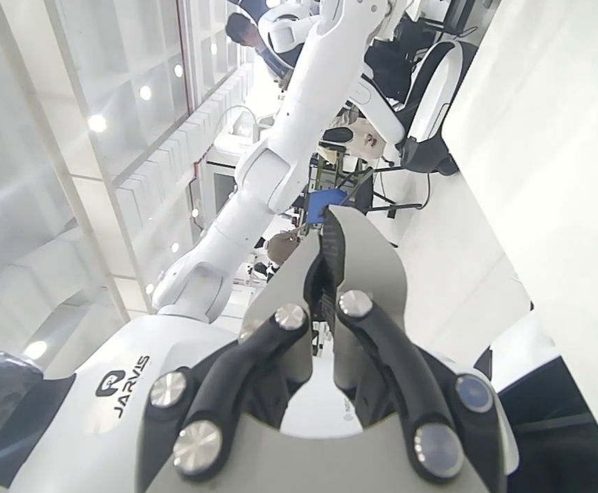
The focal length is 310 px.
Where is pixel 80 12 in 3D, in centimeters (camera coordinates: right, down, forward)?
(-222.7, -246.2, 345.6)

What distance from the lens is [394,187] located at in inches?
119.22

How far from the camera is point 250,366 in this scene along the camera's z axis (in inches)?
3.01

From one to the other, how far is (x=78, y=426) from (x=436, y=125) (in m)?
1.607

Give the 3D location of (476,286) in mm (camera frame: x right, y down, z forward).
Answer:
(933, 209, 1499)

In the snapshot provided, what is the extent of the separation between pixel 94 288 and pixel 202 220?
192.2 centimetres

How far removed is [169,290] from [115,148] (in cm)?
449.8

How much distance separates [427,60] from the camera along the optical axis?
4.713 ft

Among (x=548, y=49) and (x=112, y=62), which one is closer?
(x=548, y=49)

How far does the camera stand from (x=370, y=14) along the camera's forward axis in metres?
0.360

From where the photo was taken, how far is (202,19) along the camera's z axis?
488.2 centimetres

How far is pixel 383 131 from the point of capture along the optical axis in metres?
1.671

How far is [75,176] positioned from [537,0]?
15.089 ft

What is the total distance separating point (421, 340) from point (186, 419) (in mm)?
2297

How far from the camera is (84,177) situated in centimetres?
391.5

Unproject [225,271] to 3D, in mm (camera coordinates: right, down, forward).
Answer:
(-131, 44, 614)

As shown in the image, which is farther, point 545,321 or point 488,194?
point 488,194

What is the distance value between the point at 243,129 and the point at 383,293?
6081 millimetres

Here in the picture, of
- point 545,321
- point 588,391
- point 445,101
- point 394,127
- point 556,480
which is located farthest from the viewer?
point 394,127

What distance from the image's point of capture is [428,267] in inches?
83.20

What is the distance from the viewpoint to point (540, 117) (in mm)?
304

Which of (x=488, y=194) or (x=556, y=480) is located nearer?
(x=488, y=194)

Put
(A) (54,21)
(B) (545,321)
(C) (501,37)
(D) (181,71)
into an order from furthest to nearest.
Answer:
(D) (181,71) > (A) (54,21) > (C) (501,37) > (B) (545,321)
